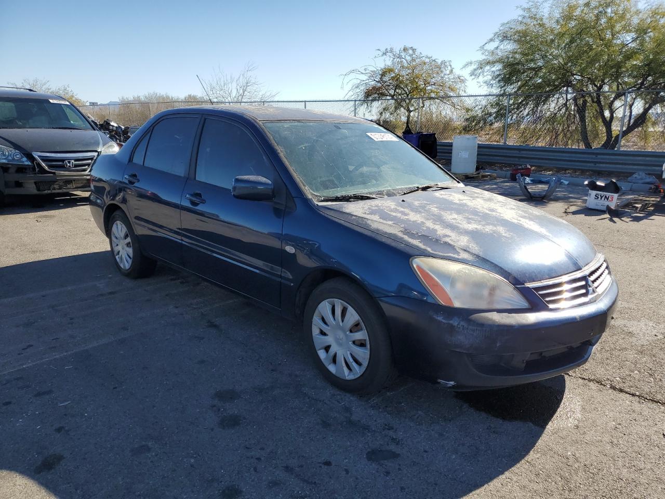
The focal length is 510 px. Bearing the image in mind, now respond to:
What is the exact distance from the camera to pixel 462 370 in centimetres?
267

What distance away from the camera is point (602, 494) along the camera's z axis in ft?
7.61

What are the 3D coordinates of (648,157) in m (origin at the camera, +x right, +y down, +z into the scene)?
(7.01, -2.04, 11.41)

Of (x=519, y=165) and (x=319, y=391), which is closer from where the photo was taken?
(x=319, y=391)

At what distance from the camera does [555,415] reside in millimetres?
2934

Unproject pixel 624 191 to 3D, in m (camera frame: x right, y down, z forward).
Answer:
(6.00, -1.20, 10.55)

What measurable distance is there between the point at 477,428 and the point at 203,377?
1.72 meters

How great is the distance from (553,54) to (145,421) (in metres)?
16.5

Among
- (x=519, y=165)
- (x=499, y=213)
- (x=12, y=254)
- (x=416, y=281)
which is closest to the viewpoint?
(x=416, y=281)

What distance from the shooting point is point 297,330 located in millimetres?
4066

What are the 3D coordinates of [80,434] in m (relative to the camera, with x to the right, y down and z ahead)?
(-1.34, 0.98, 2.74)

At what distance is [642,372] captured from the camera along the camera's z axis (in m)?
3.36

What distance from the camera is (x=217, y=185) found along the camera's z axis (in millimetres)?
3932

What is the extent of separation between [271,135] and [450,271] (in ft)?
5.77

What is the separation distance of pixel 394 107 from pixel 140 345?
51.2 feet

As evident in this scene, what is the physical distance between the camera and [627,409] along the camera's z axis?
9.73 feet

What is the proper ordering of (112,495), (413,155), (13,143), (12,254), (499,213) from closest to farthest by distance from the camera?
(112,495), (499,213), (413,155), (12,254), (13,143)

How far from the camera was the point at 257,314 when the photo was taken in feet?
14.3

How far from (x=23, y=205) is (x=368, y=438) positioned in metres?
8.87

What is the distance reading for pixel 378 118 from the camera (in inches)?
726

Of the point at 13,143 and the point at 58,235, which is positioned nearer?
the point at 58,235

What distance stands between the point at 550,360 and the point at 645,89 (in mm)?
13714

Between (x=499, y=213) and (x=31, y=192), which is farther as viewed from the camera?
(x=31, y=192)
